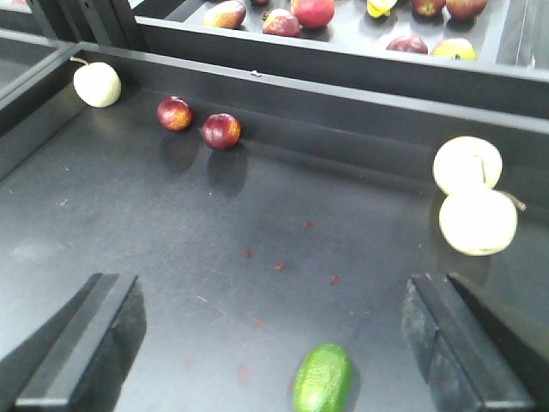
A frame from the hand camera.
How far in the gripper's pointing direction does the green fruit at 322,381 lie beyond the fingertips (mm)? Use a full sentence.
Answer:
The gripper's remaining advance to be level with the green fruit at 322,381 is 216 mm.
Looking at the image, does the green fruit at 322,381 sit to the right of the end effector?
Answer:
Yep
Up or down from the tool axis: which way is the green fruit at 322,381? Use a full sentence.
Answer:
For pointing at the green fruit at 322,381, the required vertical shift in the tool frame is down.
